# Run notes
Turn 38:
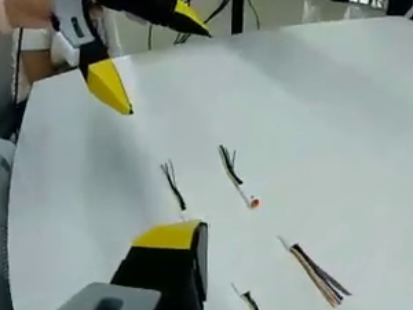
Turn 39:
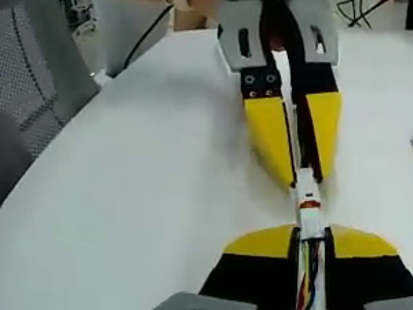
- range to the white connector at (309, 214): 13.4 centimetres
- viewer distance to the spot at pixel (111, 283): 13.7 centimetres
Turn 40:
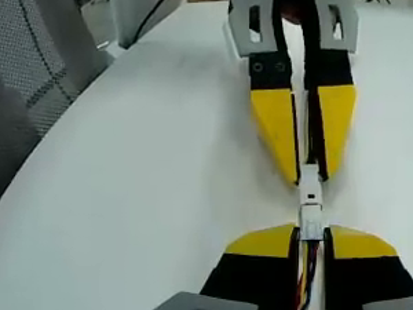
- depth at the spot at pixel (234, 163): 18.1 centimetres
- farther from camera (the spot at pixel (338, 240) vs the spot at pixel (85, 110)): The spot at pixel (85, 110)
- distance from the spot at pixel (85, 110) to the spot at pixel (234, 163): 16.0 centimetres
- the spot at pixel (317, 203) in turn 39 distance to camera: 13.7 centimetres
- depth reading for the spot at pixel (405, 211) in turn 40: 12.7 centimetres
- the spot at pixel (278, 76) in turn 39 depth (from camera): 15.9 centimetres
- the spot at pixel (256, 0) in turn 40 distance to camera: 15.0 centimetres
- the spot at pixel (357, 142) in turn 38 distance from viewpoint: 34.0 centimetres
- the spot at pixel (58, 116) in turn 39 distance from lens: 28.2 centimetres
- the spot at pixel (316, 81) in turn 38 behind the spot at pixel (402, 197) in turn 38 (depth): 20.3 centimetres
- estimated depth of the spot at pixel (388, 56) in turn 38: 53.9 centimetres
